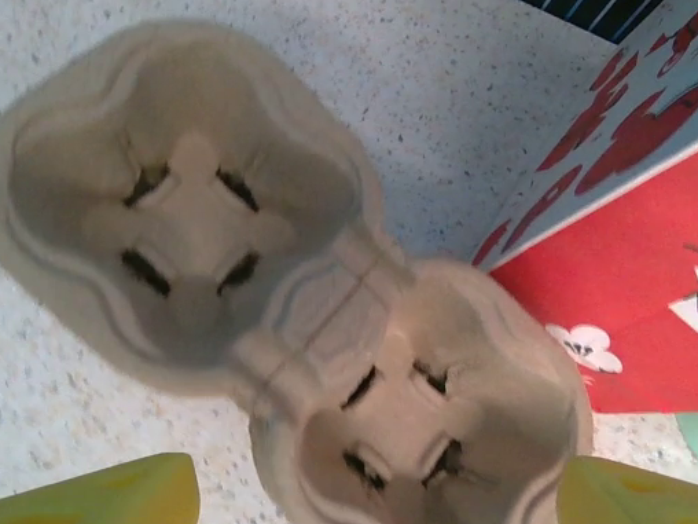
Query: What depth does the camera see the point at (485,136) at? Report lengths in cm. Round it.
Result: 33 centimeters
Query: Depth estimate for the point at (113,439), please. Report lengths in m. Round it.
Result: 0.24 meters
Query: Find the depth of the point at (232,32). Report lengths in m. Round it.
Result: 0.18 meters
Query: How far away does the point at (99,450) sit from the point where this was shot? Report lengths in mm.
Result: 239 millimeters
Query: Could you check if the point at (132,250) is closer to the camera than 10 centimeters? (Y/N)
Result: N
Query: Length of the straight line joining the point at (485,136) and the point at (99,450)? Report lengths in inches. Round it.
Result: 11 inches
